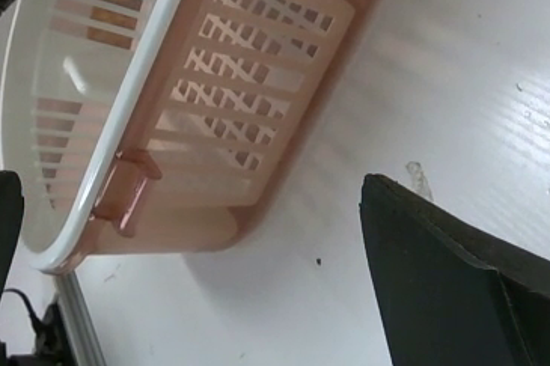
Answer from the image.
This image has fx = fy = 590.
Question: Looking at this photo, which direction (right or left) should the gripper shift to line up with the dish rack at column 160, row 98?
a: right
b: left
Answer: b

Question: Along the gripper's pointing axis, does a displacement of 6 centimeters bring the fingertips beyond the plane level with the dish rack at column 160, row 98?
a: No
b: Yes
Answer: a

